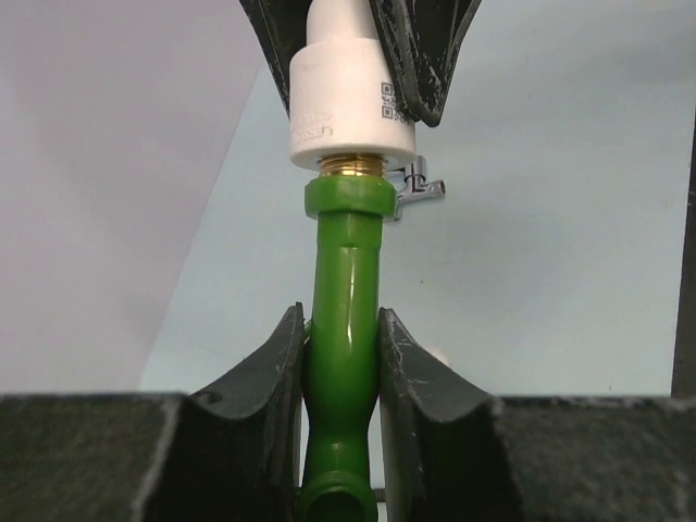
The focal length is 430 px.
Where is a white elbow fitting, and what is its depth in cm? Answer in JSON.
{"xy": [344, 113], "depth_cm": 11.5}
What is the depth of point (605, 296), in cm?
40.4
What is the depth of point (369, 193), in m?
0.122
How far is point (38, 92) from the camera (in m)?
0.555
